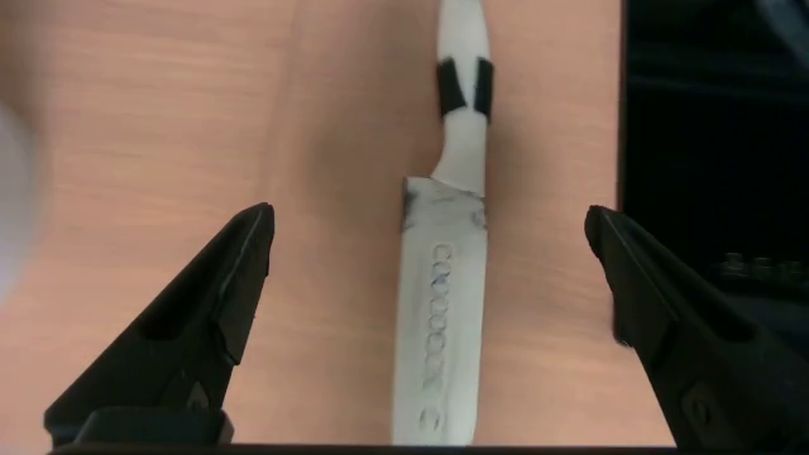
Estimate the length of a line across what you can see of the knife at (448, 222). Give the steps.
True size ≈ 4.6 cm
Edges: (403, 220), (486, 225)
Apparent size = √((486 − 403)² + (225 − 220)²) = 83 px
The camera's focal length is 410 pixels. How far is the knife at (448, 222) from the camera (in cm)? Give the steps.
Depth = focal length × true size ÷ apparent size = 410 × 4.6 ÷ 83 = 22.7 cm
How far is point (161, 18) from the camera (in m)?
0.276
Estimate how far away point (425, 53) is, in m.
0.269
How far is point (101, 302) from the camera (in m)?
0.230
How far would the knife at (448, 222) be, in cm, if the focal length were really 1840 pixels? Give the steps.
Depth = focal length × true size ÷ apparent size = 1840 × 4.6 ÷ 83 = 102.0 cm
